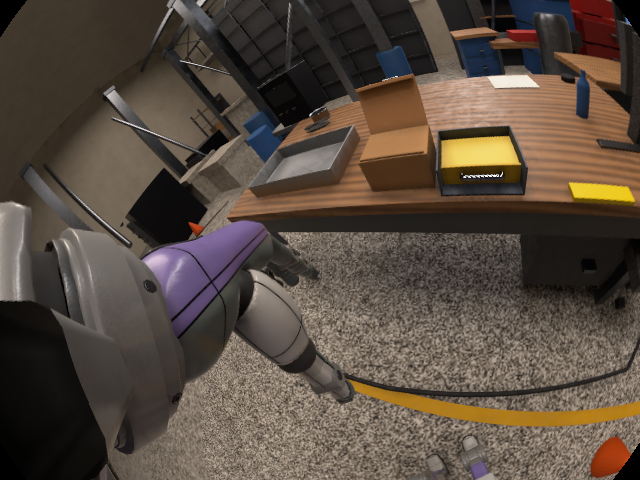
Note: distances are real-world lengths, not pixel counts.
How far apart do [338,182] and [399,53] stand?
367.4 centimetres

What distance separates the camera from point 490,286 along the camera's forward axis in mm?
1069

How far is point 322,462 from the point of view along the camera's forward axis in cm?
89.8

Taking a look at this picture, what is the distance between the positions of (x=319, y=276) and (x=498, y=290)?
1316 mm

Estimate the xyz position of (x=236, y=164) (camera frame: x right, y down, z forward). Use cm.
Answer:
(-159.1, -143.9, 399.1)

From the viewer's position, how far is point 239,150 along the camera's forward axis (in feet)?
13.174

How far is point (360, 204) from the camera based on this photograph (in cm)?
76.0

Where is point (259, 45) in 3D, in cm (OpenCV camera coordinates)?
(-146.4, -470.6, 397.2)

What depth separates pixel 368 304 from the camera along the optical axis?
4.773 ft

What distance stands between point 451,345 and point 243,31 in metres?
6.631

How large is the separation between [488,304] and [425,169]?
97.3cm

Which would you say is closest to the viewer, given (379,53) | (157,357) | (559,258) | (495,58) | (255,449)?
(157,357)

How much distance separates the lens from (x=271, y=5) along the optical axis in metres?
2.969

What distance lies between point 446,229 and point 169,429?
3.086 m

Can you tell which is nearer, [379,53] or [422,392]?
[422,392]

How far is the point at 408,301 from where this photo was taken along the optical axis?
1.319 m

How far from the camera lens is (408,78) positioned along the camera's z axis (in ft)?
1.795

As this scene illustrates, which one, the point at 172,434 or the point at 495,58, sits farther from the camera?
the point at 495,58

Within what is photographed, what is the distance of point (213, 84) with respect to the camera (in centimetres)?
711.2

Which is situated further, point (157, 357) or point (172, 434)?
point (172, 434)

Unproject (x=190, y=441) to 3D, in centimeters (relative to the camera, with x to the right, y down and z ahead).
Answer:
(-123.9, 192.9, 131.7)

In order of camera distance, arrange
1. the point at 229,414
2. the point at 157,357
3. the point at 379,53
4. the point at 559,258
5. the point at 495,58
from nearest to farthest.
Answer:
the point at 157,357
the point at 559,258
the point at 229,414
the point at 495,58
the point at 379,53

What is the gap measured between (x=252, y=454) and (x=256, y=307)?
188.0 cm
